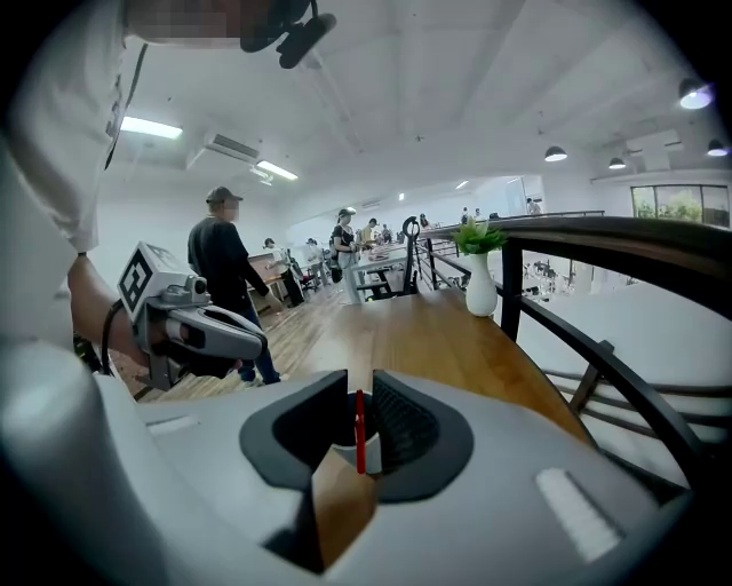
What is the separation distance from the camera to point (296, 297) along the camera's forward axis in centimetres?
455.3

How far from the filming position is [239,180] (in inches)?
122.32

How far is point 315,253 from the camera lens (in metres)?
5.613

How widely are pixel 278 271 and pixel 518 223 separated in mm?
4719

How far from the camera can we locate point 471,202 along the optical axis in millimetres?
4345

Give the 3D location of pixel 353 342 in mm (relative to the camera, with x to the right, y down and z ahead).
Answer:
(-38, 183, 568)

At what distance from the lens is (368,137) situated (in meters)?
3.411

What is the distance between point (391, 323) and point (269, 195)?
19.070 feet

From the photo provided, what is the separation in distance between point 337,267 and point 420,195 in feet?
11.202

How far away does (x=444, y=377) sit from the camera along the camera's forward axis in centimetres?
33.3

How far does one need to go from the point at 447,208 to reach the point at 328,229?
369.9 centimetres

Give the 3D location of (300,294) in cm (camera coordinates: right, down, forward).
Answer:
(-181.6, 17.0, 465.9)

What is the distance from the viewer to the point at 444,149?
346.1cm

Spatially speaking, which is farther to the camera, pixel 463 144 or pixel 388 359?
pixel 463 144

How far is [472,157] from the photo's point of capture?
339.5 cm

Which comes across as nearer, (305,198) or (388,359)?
(388,359)

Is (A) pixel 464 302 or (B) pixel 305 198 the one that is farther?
(B) pixel 305 198

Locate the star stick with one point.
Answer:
[359,430]
